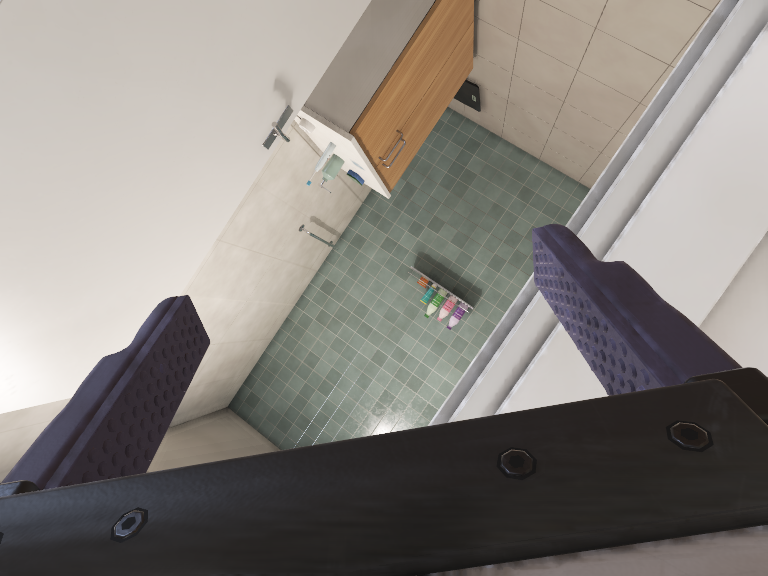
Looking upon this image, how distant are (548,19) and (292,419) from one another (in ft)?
9.318

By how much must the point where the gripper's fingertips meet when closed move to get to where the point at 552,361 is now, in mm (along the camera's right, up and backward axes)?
(145, -60, -228)

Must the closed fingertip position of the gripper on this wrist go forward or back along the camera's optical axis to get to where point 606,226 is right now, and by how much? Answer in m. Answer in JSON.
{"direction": "forward", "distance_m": 0.243}

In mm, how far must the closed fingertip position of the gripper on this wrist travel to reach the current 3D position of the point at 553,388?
282

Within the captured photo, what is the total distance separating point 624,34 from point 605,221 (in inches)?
66.74

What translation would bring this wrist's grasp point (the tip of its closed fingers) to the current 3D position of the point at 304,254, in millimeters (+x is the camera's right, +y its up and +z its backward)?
(-507, 217, -2852)

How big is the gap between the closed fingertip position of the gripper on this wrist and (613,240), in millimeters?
317

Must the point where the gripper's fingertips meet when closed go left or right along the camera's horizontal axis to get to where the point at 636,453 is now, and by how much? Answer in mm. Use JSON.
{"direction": "right", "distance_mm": 37}

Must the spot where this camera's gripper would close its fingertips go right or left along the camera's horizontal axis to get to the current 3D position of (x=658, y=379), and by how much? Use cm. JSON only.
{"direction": "right", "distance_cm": 5.5}

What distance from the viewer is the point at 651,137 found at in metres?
0.394

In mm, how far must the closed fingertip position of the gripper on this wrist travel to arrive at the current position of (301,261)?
2932

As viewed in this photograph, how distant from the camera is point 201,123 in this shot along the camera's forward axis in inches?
46.03

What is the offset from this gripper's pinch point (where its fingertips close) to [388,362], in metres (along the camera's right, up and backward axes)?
(0.039, -0.522, -3.103)

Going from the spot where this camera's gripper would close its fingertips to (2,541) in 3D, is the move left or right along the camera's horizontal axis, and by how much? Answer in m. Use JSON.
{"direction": "left", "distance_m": 0.044}

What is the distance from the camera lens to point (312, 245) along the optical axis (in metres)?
3.031

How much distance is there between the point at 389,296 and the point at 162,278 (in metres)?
2.003

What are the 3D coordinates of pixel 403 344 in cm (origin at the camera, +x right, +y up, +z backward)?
(13.6, -39.5, -324.5)

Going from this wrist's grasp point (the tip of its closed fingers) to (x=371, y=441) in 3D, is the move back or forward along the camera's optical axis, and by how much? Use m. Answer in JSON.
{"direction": "back", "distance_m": 0.088}

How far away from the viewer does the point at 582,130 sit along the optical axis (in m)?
2.474

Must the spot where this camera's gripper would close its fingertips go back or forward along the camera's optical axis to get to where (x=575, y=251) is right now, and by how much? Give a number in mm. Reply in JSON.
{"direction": "back", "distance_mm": 28}
